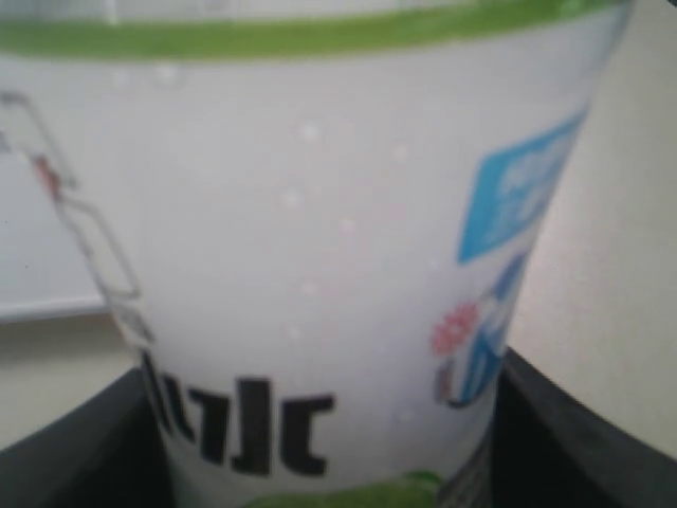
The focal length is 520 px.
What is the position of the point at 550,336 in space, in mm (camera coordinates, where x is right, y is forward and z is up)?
(79, 194, -39)

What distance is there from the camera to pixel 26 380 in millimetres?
194

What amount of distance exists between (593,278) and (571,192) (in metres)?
0.07

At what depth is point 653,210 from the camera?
0.25 m

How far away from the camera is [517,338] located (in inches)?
7.69

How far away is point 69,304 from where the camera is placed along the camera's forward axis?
0.22 meters

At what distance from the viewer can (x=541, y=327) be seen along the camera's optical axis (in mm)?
198

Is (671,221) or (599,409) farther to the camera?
(671,221)

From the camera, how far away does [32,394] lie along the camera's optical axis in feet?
0.62

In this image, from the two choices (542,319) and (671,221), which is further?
(671,221)

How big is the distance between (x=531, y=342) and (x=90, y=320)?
176 mm

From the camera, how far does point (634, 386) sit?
175 millimetres

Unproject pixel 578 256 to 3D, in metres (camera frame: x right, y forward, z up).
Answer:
(0.106, 0.229, -0.011)

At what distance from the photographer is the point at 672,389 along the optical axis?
6.79 inches

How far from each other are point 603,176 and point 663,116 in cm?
9.3

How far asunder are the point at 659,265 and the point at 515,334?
0.08 meters

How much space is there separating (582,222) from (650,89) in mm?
183

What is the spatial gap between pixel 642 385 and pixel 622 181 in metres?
0.14

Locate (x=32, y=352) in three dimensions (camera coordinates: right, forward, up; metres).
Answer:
(-0.118, 0.205, -0.048)

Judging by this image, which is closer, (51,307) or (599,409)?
(599,409)

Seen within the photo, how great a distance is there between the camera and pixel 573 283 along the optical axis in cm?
21.6
